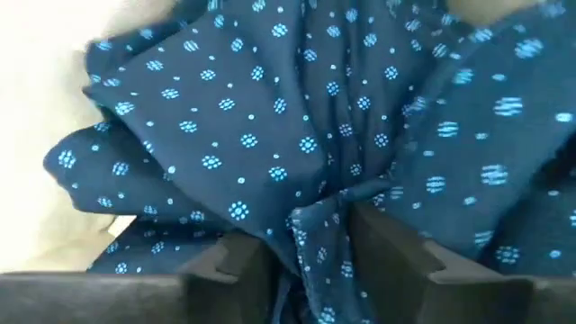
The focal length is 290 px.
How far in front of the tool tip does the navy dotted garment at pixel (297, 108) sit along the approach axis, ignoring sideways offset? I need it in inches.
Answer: 0.4
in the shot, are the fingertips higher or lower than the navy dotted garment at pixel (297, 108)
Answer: lower
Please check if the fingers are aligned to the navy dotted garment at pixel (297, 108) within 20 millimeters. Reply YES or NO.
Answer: NO
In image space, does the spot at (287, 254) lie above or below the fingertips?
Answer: below
